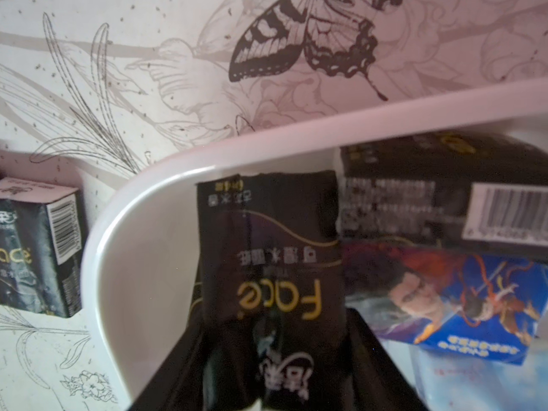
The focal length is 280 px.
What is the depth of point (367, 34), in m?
0.111
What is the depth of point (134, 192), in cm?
7.0
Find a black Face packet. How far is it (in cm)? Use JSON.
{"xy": [274, 312], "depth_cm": 7.9}
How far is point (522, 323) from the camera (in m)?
0.094
